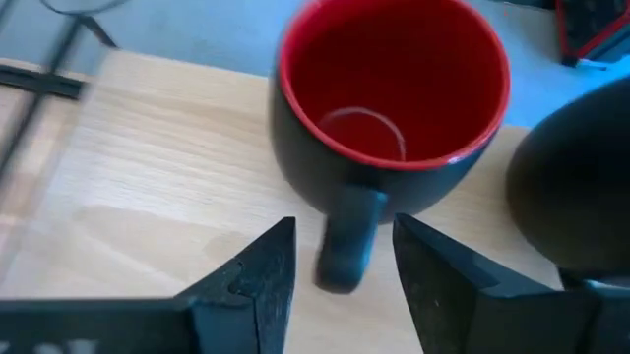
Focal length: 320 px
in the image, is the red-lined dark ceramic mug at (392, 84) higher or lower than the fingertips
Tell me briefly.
The red-lined dark ceramic mug at (392, 84) is higher in the image.

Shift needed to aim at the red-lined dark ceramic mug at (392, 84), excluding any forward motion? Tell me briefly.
Approximately 30 millimetres to the right and 42 millimetres up.

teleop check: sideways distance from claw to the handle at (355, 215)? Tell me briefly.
Maybe 4 millimetres to the right.

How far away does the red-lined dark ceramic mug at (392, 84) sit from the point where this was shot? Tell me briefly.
170 millimetres from the camera.

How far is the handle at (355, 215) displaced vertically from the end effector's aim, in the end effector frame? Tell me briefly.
3 millimetres up.

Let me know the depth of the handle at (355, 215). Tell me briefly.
The camera is 113 millimetres from the handle at (355, 215).

